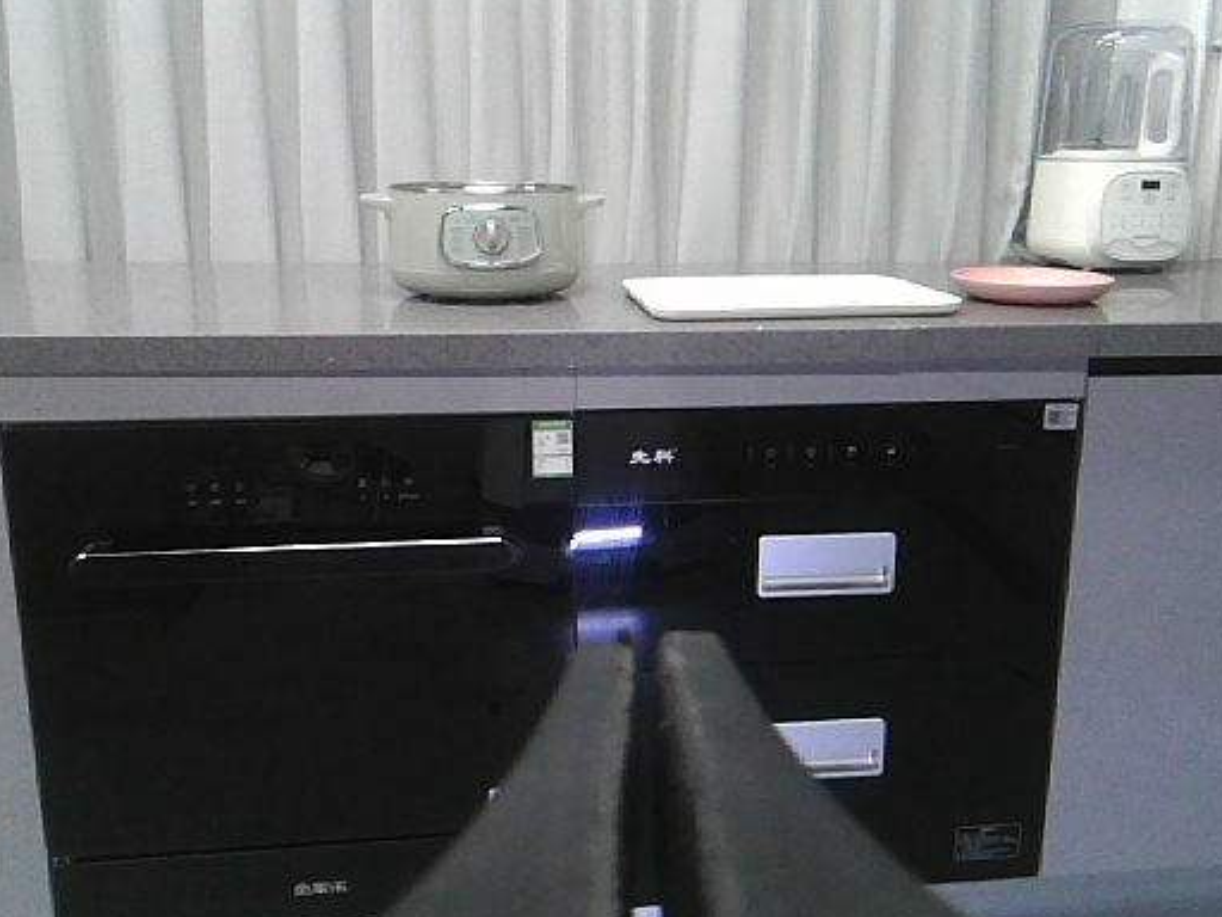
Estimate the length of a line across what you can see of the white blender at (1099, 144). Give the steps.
Actual size ≈ 21.7 cm
Opposite edges: (1037, 144), (1185, 144)
Apparent size = 1185 − 1037 = 148 px
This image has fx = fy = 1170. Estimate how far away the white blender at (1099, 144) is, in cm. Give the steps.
Depth = focal length × actual size / apparent size = 1170 × 21.7 / 148 = 171.5 cm
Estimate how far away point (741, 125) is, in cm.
182.3
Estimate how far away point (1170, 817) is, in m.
1.50
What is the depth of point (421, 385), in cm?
124.2
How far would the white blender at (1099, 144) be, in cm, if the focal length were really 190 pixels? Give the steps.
Depth = focal length × actual size / apparent size = 190 × 21.7 / 148 = 27.9 cm
